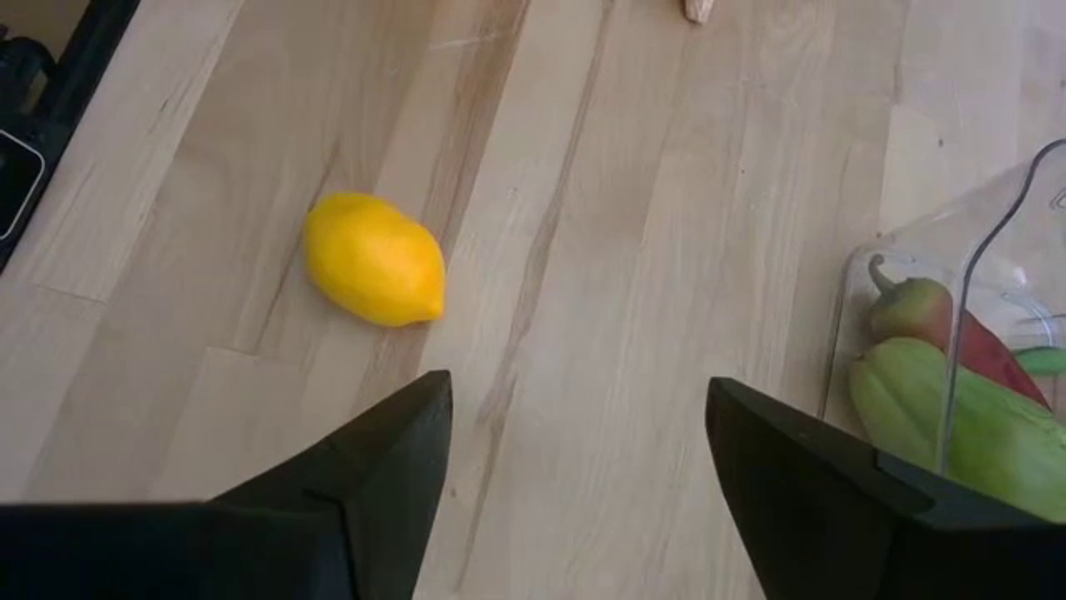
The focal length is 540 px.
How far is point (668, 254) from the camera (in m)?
0.294
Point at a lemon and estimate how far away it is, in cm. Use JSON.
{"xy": [375, 259], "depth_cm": 21.9}
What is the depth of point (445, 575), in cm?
24.6
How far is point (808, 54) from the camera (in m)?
0.336
